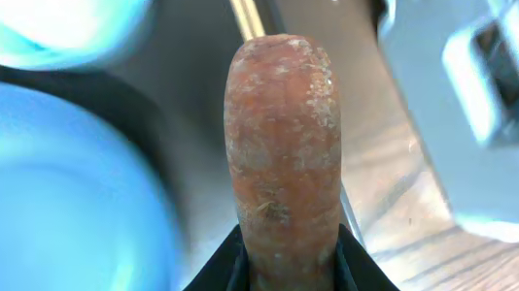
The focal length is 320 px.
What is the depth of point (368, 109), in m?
0.232
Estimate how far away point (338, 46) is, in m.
0.233
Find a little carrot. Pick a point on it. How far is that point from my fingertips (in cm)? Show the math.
Where the fingertips would meet: pixel (283, 241), depth ≈ 9.5 cm
Little carrot: pixel (284, 148), depth ≈ 6.1 cm
Ahead = object depth - fingertip depth = 6.1 - 9.5 = -3.4 cm
Right of the fingertips ≈ 0.1 cm
Down from the fingertips ≈ -3.0 cm
Distance = √(ahead² + right² + down²) = √((-3.4)² + 0.1² + (-3.0)²) = 4.5 cm
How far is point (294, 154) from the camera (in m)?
0.061
